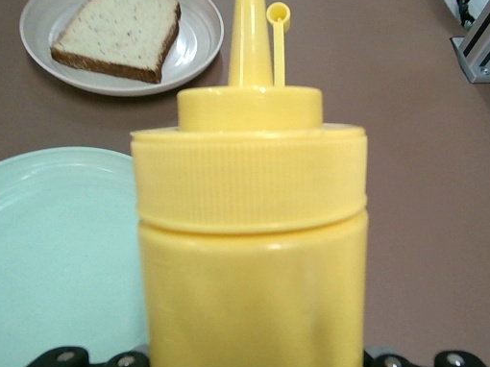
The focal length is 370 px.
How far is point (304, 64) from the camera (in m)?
0.448
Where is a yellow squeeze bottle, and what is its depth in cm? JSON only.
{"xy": [251, 190], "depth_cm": 7.0}
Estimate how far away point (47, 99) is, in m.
0.356
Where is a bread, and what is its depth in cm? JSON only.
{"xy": [120, 35], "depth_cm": 39.3}
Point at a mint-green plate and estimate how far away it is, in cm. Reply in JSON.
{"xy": [64, 275], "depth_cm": 27.4}
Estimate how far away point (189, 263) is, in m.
0.073
